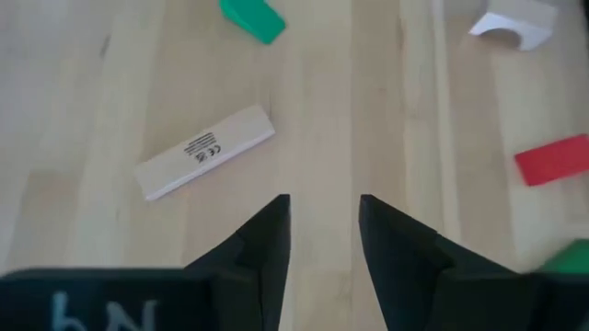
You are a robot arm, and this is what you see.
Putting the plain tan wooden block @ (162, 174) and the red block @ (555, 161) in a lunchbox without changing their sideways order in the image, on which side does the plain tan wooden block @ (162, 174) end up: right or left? Left.
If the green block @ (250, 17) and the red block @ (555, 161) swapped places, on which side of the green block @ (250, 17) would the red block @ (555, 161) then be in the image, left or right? Left.
